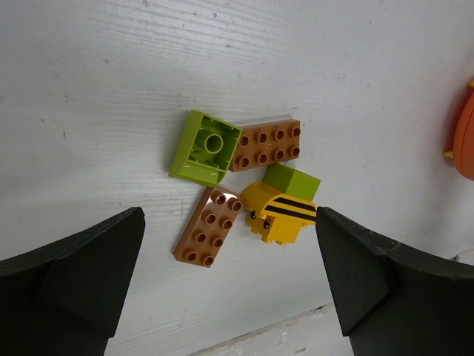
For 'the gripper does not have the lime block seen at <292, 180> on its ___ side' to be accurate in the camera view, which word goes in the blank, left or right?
left
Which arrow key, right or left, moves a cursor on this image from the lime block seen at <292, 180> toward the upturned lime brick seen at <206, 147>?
left
